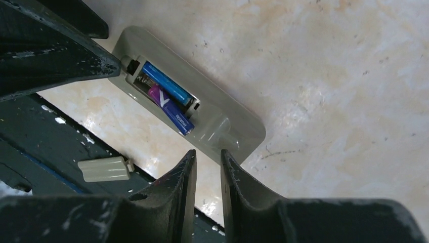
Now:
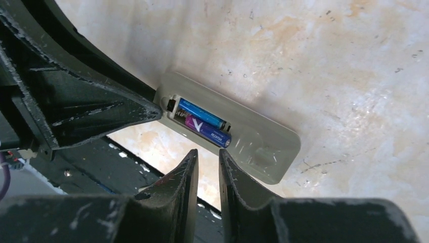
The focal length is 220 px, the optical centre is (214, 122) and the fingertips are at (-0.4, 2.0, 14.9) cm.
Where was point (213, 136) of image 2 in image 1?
[178, 118]
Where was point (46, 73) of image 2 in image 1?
out of view
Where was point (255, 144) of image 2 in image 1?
[222, 128]
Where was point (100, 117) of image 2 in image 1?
[32, 64]
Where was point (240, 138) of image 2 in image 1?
[208, 120]
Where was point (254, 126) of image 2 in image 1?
[225, 107]
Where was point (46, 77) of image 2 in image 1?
out of view
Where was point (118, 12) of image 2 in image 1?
out of view
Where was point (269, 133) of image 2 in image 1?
[238, 119]
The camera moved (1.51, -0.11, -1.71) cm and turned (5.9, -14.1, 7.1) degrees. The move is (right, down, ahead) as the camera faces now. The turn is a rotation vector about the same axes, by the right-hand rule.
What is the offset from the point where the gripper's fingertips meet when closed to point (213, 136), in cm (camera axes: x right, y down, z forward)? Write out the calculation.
Match in image 1: (178, 118)
Lens distortion: small
With the camera's turn undone = (178, 118) rotated by (-5.9, 14.1, -7.1) degrees = (234, 142)
Parallax in x = 234 - 213 = 21 px
Pixels from centre = 234 - 214 = 20 px
Depth = (focal length × move right - pixels from centre × move ahead) / parallax = (220 × 1.51 - 20 × (-1.71)) / 21 = (332.2 - (-34.2)) / 21 = 366.4 / 21 = 17.4 cm
Right of the camera = (x - centre x) × depth / focal length = (213 - 214) × 17.4 / 220 = -0.1 cm
Down from the camera = (y - centre y) × depth / focal length = (136 - 122) × 17.4 / 220 = 1.1 cm
From the fingertips = (right, down, depth) - fingertips = (-0.1, 1.1, 17.4) - (-0.4, 2.0, 14.9) = (0.3, -0.9, 2.5) cm
Between the fingers? no
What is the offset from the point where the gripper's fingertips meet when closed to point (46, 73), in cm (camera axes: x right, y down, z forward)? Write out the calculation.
Match in image 1: out of view, so can't triangulate
Depth ≈ 13.0 cm
Right of the camera ≈ -10.1 cm
Down from the camera ≈ -3.0 cm
From the fingertips = (right, down, depth) - fingertips = (-10.1, -3.0, 13.0) - (-0.4, 2.0, 14.9) = (-9.7, -5.0, -1.9) cm
Between the fingers? no
